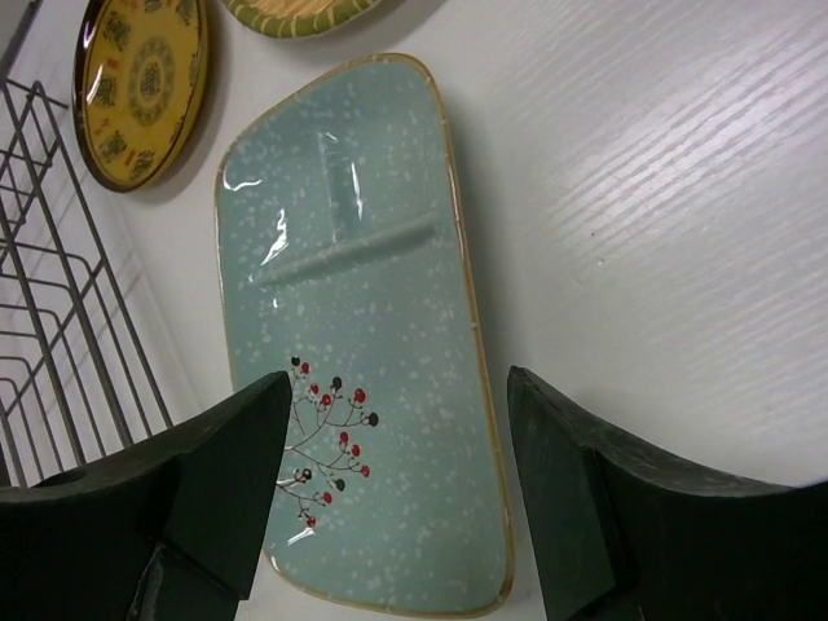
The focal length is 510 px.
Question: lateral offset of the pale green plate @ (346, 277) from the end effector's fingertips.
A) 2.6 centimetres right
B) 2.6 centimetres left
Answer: B

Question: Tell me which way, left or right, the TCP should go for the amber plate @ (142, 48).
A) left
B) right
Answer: A

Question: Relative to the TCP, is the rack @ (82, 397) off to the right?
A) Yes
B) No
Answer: B

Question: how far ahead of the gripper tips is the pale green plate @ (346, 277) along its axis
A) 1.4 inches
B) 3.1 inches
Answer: B

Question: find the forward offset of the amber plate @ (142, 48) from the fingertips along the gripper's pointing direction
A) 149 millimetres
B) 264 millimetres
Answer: B

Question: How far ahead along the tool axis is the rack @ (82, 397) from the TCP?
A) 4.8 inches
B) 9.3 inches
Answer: A

